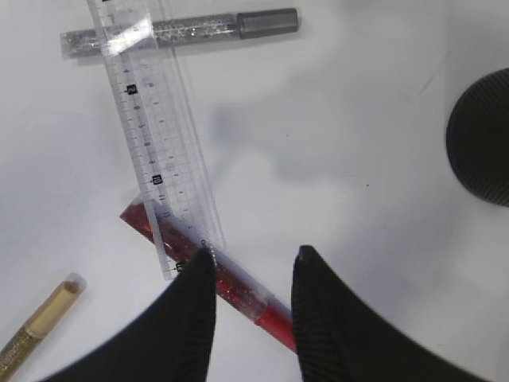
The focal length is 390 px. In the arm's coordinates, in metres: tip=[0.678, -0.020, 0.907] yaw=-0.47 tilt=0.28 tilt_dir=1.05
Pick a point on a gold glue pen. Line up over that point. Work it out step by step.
Gold glue pen: at (36, 329)
Spot straight below the gripper: (246, 193)
Offset right in the picture: about -0.118 m
Offset up in the picture: about -0.074 m
Picture right, in the arm's axes = (cos(yaw), sin(yaw)) = (cos(-0.47), sin(-0.47)) = (0.892, -0.453)
Picture up, in the arm's axes = (-sin(yaw), cos(yaw)) = (0.453, 0.892)
Move = offset right * picture right + offset up * picture up = -0.118 * (0.892, -0.453) + (-0.074) * (0.453, 0.892) = (-0.139, -0.013) m
Target = tip + move = (0.678, -0.020) + (-0.139, -0.013) = (0.539, -0.033) m
Length of the move = sqrt((-0.139)^2 + (-0.013)^2) = 0.140 m
Lined up already (within 0.02 m)? 0.140 >= 0.02, so no
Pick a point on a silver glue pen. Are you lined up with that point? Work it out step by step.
Silver glue pen: at (176, 29)
Spot straight below the gripper: (246, 193)
Offset right in the picture: about -0.037 m
Offset up in the picture: about 0.091 m
Picture right, in the arm's axes = (cos(yaw), sin(yaw)) = (cos(-0.47), sin(-0.47)) = (0.892, -0.453)
Picture up, in the arm's axes = (-sin(yaw), cos(yaw)) = (0.453, 0.892)
Move = offset right * picture right + offset up * picture up = -0.037 * (0.892, -0.453) + 0.091 * (0.453, 0.892) = (0.008, 0.098) m
Target = tip + move = (0.678, -0.020) + (0.008, 0.098) = (0.686, 0.078) m
Length of the move = sqrt(0.008^2 + 0.098^2) = 0.098 m
Lined up (within 0.02 m)? 0.098 >= 0.02, so no
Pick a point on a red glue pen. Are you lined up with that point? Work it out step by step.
Red glue pen: at (239, 290)
Spot straight below the gripper: (246, 193)
Offset right in the picture: about -0.004 m
Offset up in the picture: about -0.054 m
Picture right, in the arm's axes = (cos(yaw), sin(yaw)) = (cos(-0.47), sin(-0.47)) = (0.892, -0.453)
Picture up, in the arm's axes = (-sin(yaw), cos(yaw)) = (0.453, 0.892)
Move = offset right * picture right + offset up * picture up = -0.004 * (0.892, -0.453) + (-0.054) * (0.453, 0.892) = (-0.028, -0.046) m
Target = tip + move = (0.678, -0.020) + (-0.028, -0.046) = (0.650, -0.066) m
Length of the move = sqrt((-0.028)^2 + (-0.046)^2) = 0.054 m
Lined up (within 0.02 m)? 0.054 >= 0.02, so no
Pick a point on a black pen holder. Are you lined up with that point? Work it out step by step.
Black pen holder: at (481, 135)
Spot straight below the gripper: (246, 193)
Offset right in the picture: about 0.129 m
Offset up in the picture: about 0.034 m
Picture right, in the arm's axes = (cos(yaw), sin(yaw)) = (cos(-0.47), sin(-0.47)) = (0.892, -0.453)
Picture up, in the arm's axes = (-sin(yaw), cos(yaw)) = (0.453, 0.892)
Move = offset right * picture right + offset up * picture up = 0.129 * (0.892, -0.453) + 0.034 * (0.453, 0.892) = (0.130, -0.028) m
Target = tip + move = (0.678, -0.020) + (0.130, -0.028) = (0.808, -0.048) m
Length of the move = sqrt(0.130^2 + (-0.028)^2) = 0.133 m
Lined up (within 0.02 m)? 0.133 >= 0.02, so no
